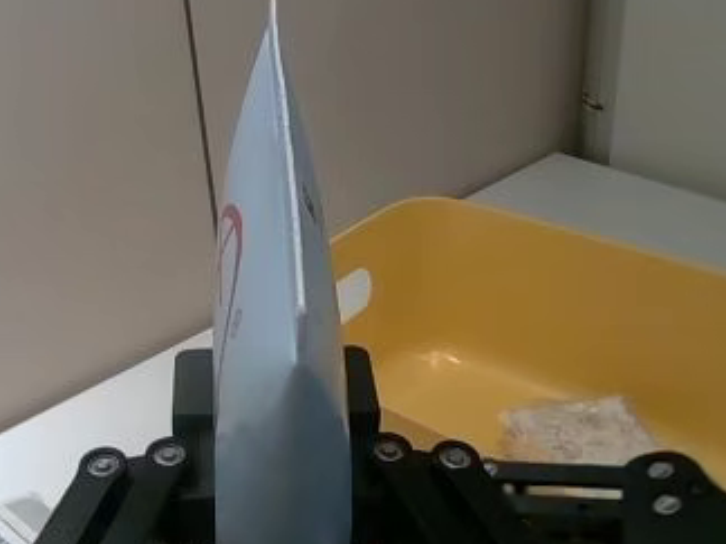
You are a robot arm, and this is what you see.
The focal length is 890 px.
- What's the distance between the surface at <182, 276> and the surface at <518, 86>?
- 44.4 cm
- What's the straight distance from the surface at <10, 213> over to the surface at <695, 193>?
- 68.1 cm
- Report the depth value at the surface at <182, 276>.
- 67.5 cm
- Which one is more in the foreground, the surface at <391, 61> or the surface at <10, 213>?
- the surface at <10, 213>
